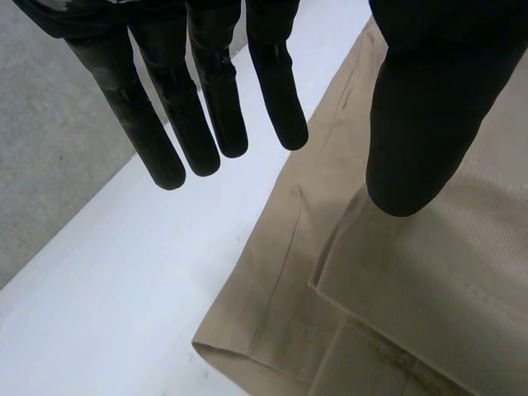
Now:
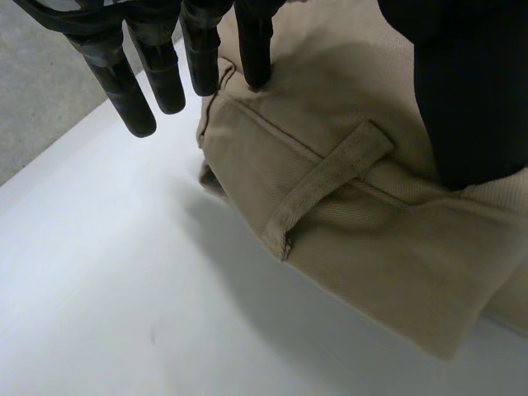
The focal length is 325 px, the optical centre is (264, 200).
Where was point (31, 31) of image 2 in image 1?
[98, 98]
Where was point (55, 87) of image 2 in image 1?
[114, 135]
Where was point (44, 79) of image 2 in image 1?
[106, 130]
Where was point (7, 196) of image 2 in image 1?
[90, 216]
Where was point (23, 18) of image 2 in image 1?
[94, 90]
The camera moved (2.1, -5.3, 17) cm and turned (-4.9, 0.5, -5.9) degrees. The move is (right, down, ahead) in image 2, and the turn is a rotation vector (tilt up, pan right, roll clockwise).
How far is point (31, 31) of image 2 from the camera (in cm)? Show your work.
Match in image 1: (98, 98)
Lens distortion: small
Corrected for the turn = (98, 98) rotated by (4.9, -0.5, 5.9) degrees = (102, 48)
Shift in x = 102 − 31 = 71 px
Pixels from centre = 102 − 264 = -162 px
Depth = (focal length × move right − pixels from centre × move ahead) ÷ shift = (325 × 2.1 − (-162) × 17) ÷ 71 = (682.5 − (-2754)) ÷ 71 = 3436.5 ÷ 71 = 48.4 cm
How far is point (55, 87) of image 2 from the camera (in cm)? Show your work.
Match in image 1: (114, 135)
Lens distortion: small
Corrected for the turn = (114, 135) rotated by (4.9, -0.5, 5.9) degrees = (116, 89)
Shift in x = 116 − 55 = 61 px
Pixels from centre = 116 − 264 = -148 px
Depth = (focal length × move right − pixels from centre × move ahead) ÷ shift = (325 × 2.1 − (-148) × 17) ÷ 61 = (682.5 − (-2516)) ÷ 61 = 3198.5 ÷ 61 = 52.4 cm
